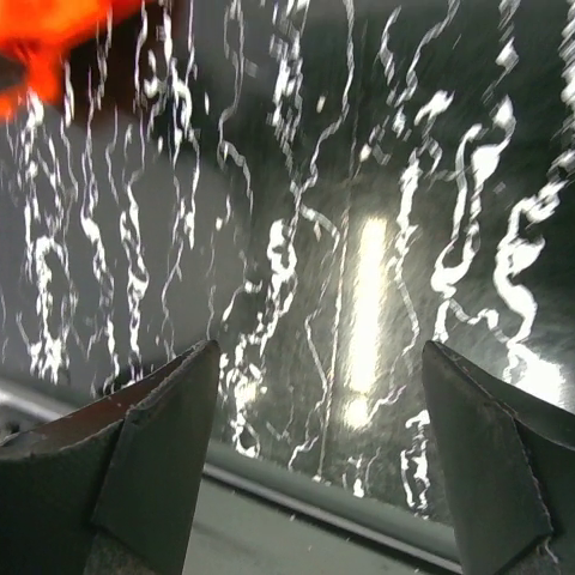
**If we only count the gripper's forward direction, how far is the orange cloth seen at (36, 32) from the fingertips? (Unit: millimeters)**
327mm

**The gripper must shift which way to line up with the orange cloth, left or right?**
left

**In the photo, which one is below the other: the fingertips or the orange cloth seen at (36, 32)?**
the fingertips

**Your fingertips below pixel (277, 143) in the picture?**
yes

